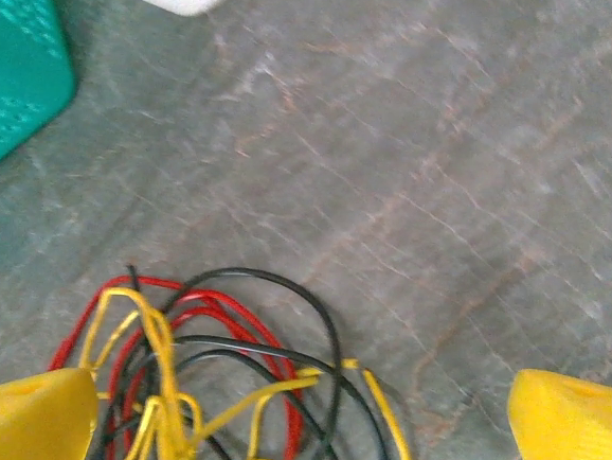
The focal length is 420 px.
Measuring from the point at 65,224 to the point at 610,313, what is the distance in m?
0.253

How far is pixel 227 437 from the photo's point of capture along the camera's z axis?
0.174m

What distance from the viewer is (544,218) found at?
0.140m

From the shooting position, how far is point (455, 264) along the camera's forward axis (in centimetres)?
14.9

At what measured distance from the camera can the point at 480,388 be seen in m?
0.141

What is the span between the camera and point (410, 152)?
0.161 m

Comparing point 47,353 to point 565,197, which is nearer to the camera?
point 565,197

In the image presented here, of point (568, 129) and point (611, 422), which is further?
point (568, 129)

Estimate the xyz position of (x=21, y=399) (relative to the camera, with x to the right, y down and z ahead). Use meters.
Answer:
(-0.052, 0.031, 0.075)

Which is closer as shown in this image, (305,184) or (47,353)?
(305,184)

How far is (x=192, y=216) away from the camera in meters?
0.196

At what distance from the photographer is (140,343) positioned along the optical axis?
0.184 meters

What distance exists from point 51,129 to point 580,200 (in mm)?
270

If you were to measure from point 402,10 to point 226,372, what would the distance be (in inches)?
6.67

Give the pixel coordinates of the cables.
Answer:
[214,407]

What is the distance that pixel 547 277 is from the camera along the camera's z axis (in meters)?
0.138

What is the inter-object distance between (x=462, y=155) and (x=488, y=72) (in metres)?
0.032

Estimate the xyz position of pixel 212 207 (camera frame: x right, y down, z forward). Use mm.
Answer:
(-44, -11, 192)
